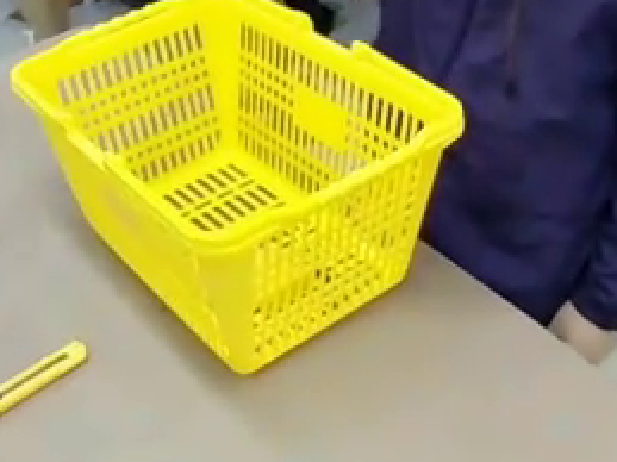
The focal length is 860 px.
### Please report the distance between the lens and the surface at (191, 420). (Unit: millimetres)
approx. 686 millimetres

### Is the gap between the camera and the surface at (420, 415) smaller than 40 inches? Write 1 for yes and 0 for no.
1

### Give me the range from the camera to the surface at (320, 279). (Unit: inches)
approx. 26.7 inches

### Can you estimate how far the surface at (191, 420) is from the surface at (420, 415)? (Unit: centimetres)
approx. 18.5 centimetres

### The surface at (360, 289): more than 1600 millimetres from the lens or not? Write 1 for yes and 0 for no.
0

